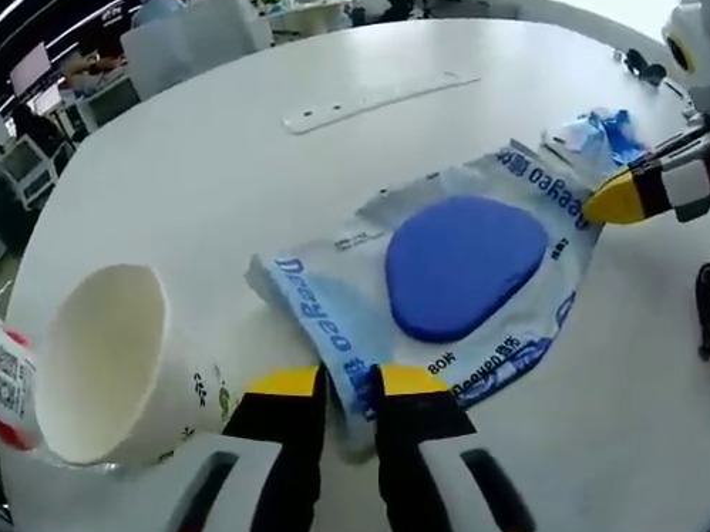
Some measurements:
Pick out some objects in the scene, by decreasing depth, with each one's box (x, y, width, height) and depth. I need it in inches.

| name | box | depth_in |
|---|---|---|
| white chair | [75, 70, 66, 64] | 54.9 |
| white plastic strip | [283, 71, 196, 64] | 12.6 |

